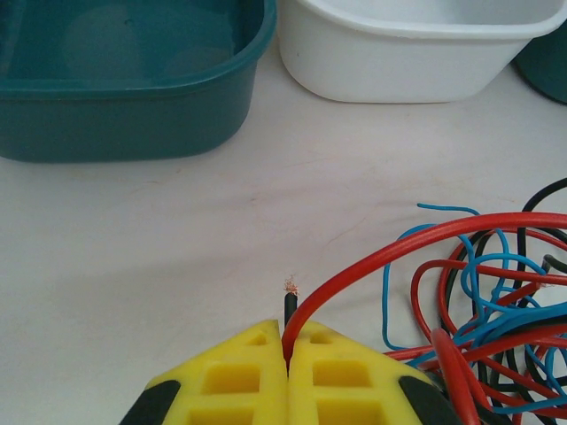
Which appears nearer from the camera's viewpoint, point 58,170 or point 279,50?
point 58,170

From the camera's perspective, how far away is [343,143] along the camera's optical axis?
0.20 m

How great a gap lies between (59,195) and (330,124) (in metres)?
0.15

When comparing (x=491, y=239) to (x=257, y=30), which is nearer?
(x=257, y=30)

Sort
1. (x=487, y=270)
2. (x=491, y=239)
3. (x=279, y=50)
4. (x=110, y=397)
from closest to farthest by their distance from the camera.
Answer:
(x=110, y=397), (x=487, y=270), (x=491, y=239), (x=279, y=50)

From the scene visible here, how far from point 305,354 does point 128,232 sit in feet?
0.40

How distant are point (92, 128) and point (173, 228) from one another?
5.6cm

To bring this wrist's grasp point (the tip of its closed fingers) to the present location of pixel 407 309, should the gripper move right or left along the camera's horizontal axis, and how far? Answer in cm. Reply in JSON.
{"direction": "right", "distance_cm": 5.7}

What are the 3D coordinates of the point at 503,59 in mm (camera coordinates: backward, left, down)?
(-189, -120, -83)

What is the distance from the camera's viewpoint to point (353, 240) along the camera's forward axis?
17.7cm

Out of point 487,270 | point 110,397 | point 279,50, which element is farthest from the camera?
point 279,50

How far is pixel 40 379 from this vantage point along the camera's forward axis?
0.14 metres

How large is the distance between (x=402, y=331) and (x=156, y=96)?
0.474 ft

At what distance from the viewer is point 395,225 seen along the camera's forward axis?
184 mm

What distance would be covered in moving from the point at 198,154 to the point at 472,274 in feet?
0.48

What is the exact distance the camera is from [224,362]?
0.234ft

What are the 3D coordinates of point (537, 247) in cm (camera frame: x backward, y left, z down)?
(-18.7, -13.8, 1.9)

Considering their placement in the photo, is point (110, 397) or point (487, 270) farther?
point (487, 270)

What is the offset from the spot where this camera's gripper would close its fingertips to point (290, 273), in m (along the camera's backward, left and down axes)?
(-0.072, -0.001, -0.006)

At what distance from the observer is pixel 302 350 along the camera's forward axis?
0.07m

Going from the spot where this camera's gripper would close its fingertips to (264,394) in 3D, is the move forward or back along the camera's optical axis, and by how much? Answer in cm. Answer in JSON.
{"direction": "back", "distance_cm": 3.4}

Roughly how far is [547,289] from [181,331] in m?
0.18

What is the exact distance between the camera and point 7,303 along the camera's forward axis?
0.14 meters

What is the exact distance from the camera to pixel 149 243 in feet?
0.54

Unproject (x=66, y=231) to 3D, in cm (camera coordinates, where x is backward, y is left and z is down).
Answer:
(-16.2, 10.2, 0.9)

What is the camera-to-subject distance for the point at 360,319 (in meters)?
0.16

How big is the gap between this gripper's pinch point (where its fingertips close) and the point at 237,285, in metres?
0.07
